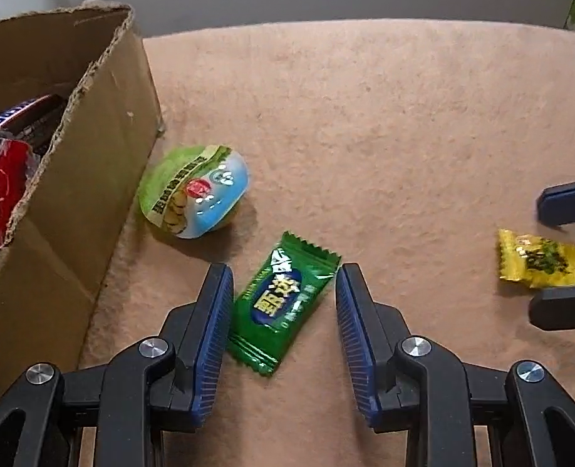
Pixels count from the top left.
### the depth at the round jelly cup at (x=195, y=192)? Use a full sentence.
The round jelly cup at (x=195, y=192) has a depth from the camera of 5.2 inches.

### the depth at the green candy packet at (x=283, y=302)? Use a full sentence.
The green candy packet at (x=283, y=302) has a depth from the camera of 5.0 inches.

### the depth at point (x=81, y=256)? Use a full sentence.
Point (x=81, y=256) has a depth from the camera of 4.4 inches.

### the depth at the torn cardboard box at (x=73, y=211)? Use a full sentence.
The torn cardboard box at (x=73, y=211) has a depth from the camera of 4.1 inches.

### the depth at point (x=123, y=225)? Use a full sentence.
Point (x=123, y=225) has a depth from the camera of 5.7 inches.

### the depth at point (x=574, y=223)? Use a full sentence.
Point (x=574, y=223) has a depth from the camera of 5.4 inches.

